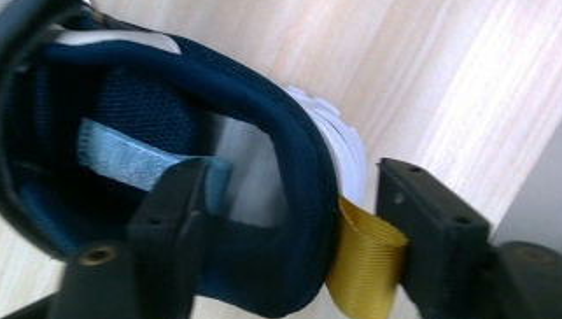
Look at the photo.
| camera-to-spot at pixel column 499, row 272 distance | 7.0 centimeters. |
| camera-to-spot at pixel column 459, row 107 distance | 20.1 centimeters. |
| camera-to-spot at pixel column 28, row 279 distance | 18.4 centimeters. |
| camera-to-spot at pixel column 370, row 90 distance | 19.4 centimeters. |
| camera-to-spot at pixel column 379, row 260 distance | 8.8 centimeters. |
